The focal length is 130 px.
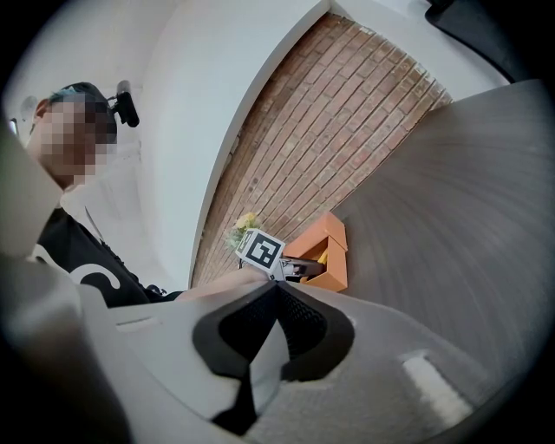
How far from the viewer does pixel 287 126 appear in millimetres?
572

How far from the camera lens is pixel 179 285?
9.174 ft

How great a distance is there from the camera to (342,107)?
0.440 meters

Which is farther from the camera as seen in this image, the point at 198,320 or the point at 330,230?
the point at 330,230

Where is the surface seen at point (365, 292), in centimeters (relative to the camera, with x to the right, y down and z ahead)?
(14.5, 12.2, 18.0)

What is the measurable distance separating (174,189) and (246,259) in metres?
1.182

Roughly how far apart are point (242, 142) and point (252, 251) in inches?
28.07

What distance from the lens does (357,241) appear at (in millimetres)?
302

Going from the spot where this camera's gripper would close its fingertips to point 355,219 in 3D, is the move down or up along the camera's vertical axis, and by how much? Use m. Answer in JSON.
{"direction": "up", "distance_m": 0.053}

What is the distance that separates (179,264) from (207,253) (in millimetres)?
901

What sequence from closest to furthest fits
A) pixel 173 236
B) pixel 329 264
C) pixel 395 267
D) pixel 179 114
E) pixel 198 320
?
pixel 198 320 → pixel 395 267 → pixel 329 264 → pixel 179 114 → pixel 173 236

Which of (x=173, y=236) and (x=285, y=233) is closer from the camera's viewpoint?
(x=285, y=233)

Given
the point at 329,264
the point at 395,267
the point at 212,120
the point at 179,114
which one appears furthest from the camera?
the point at 179,114

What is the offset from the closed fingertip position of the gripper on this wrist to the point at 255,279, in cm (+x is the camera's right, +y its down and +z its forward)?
(-3.8, 6.4, 13.4)

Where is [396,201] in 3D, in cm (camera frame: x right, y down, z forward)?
(28.6, -4.4, 25.3)

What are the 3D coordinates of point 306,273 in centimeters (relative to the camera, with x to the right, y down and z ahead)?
(6.1, 11.7, 27.1)

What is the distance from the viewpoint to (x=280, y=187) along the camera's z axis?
2.407 feet

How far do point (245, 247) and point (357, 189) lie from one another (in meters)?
0.563

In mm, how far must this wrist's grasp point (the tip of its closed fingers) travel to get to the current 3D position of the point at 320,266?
221

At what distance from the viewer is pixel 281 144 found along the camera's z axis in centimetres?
62.5

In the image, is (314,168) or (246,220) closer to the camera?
(314,168)

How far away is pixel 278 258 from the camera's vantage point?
0.244 meters

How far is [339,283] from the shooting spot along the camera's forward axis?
0.225 meters

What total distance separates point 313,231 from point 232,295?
36.3cm

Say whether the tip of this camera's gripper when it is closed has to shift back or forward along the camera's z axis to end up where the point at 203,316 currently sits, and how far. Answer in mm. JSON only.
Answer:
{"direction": "back", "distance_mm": 56}

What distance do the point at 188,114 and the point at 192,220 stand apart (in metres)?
0.819

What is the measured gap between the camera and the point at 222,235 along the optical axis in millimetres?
1156
